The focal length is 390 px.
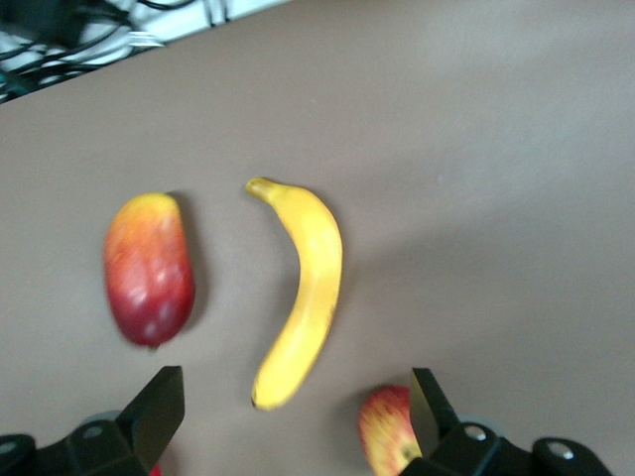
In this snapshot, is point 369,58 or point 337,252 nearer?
point 337,252

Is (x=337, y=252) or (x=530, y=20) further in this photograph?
(x=530, y=20)

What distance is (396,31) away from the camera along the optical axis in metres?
0.338

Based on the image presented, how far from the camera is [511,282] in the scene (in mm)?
342

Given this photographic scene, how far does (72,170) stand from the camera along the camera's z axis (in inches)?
13.12

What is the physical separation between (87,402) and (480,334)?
353mm

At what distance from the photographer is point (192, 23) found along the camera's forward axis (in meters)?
0.335

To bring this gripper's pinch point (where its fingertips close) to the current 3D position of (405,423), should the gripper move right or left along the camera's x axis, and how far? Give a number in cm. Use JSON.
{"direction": "right", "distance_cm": 7.3}

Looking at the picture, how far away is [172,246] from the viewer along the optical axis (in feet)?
0.960

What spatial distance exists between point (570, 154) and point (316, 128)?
0.749 ft

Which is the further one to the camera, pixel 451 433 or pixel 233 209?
pixel 233 209

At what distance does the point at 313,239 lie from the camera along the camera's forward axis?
0.302 m

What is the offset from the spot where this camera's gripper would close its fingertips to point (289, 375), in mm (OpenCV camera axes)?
(-15, 43, 139)

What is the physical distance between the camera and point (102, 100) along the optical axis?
333 mm

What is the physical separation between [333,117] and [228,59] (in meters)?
0.105

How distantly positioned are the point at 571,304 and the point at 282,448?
0.290 meters

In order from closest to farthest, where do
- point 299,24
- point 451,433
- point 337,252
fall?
1. point 451,433
2. point 337,252
3. point 299,24

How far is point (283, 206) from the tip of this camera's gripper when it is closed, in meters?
0.173

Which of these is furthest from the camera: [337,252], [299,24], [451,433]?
[299,24]

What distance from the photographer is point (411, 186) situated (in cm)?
33.9

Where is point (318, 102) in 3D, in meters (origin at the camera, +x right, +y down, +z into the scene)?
(-0.001, -0.123, 0.337)

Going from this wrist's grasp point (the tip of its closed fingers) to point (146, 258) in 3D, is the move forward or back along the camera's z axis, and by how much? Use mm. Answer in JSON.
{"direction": "forward", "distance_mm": 118}

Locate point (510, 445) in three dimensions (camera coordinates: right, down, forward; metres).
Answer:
(0.053, 0.057, 0.107)

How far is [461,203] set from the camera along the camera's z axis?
34.0cm

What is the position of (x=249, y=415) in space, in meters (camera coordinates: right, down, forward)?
(-0.063, 0.153, 0.340)

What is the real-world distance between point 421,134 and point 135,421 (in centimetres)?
30.6

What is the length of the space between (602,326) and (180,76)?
437 mm
